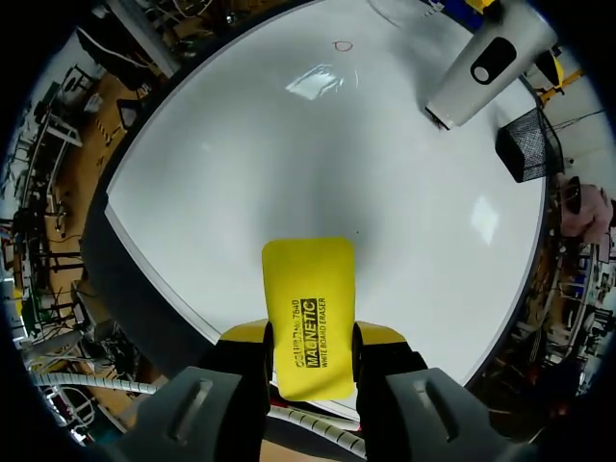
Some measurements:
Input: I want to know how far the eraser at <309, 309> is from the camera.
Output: It's about 9.2 cm away.
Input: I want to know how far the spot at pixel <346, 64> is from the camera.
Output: It's about 18.2 cm away.
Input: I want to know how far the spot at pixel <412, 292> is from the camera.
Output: It's about 17.5 cm away.
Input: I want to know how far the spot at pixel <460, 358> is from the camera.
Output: It's about 17.4 cm away.
